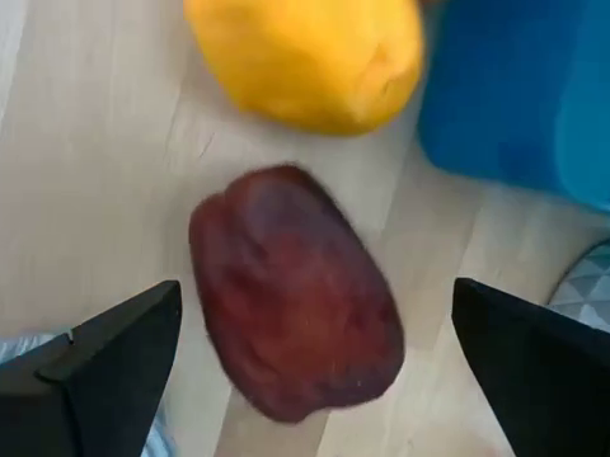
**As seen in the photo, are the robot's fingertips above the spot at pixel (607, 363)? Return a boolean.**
True

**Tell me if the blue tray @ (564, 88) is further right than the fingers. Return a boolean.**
True

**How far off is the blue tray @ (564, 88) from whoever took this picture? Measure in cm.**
Approx. 11.0 centimetres

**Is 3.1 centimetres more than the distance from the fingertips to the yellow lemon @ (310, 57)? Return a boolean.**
False

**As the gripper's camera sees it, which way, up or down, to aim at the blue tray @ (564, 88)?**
Up

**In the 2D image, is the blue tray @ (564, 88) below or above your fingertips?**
Above

